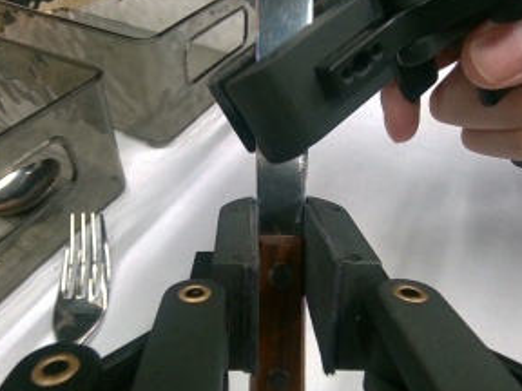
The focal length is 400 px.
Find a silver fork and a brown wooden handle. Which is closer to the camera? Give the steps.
Silver fork: pixel (80, 270), depth ≈ 20.2 cm
Brown wooden handle: pixel (278, 297), depth ≈ 8.9 cm
Depths: 8.9 < 20.2
Closer to the camera: brown wooden handle
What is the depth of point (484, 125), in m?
0.161
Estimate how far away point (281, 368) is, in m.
0.092
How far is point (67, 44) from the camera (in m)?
0.245
